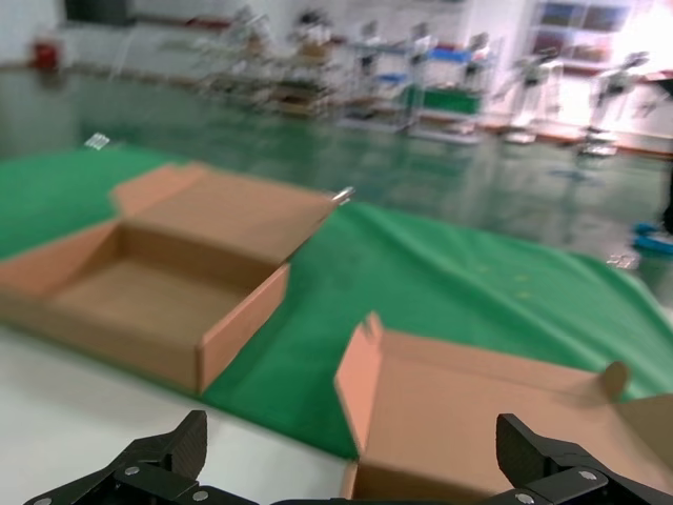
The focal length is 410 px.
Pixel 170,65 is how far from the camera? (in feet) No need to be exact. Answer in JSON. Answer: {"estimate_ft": 18}
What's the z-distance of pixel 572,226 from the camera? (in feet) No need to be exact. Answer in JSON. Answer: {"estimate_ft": 9}
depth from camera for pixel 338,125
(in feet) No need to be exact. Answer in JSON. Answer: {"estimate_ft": 16}
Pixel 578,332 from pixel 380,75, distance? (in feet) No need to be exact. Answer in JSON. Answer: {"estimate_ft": 16}
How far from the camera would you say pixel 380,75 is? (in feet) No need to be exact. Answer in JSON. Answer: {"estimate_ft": 16}
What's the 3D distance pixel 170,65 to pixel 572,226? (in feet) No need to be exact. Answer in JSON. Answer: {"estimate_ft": 17}
